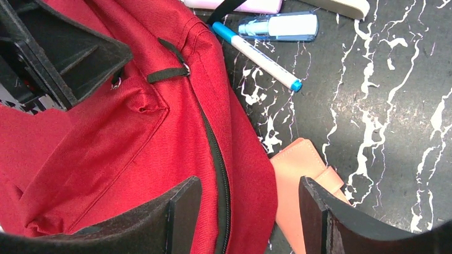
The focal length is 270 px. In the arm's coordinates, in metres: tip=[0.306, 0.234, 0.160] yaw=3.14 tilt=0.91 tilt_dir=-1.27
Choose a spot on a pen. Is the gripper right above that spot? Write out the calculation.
Pen: pixel (241, 44)
Spot straight below the gripper: (299, 165)
Offset right in the picture ≈ -0.064 m
Offset up in the picture ≈ 0.130 m
Picture right, in the arm's axes = (cos(yaw), sin(yaw)) = (cos(3.14), sin(3.14)) = (-1.000, 0.002)
Picture up, in the arm's axes = (-sin(yaw), cos(yaw)) = (-0.002, -1.000)
Move = offset right * picture right + offset up * picture up = -0.064 * (-1.000, 0.002) + 0.130 * (-0.002, -1.000) = (0.064, -0.130) m
New position = tip + move = (0.306, 0.234) + (0.064, -0.130) = (0.370, 0.104) m
Distance to move = sqrt(0.064^2 + (-0.130)^2) = 0.145 m
Lined up (within 0.02 m)? 0.145 >= 0.02, so no
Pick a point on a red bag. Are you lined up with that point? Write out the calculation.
Red bag: pixel (95, 157)
Spot straight below the gripper: (299, 165)
Offset right in the picture ≈ -0.195 m
Offset up in the picture ≈ 0.010 m
Picture right, in the arm's axes = (cos(yaw), sin(yaw)) = (cos(3.14), sin(3.14)) = (-1.000, 0.002)
Picture up, in the arm's axes = (-sin(yaw), cos(yaw)) = (-0.002, -1.000)
Move = offset right * picture right + offset up * picture up = -0.195 * (-1.000, 0.002) + 0.010 * (-0.002, -1.000) = (0.195, -0.010) m
New position = tip + move = (0.306, 0.234) + (0.195, -0.010) = (0.501, 0.224) m
Distance to move = sqrt(0.195^2 + (-0.010)^2) = 0.195 m
Lined up (within 0.02 m)? 0.195 >= 0.02, so no
